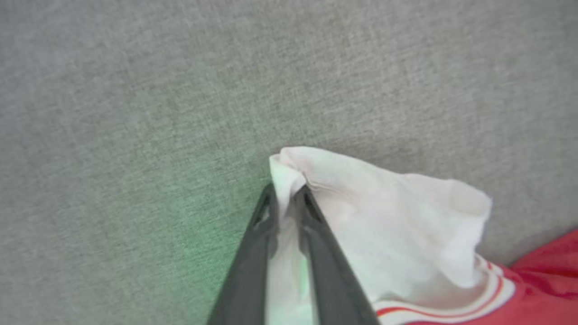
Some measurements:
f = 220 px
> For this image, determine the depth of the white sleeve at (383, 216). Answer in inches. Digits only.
3.8
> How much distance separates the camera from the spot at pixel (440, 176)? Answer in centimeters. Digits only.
10.0
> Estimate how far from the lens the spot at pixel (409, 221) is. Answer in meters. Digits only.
0.094
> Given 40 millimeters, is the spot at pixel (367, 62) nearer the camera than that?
No.
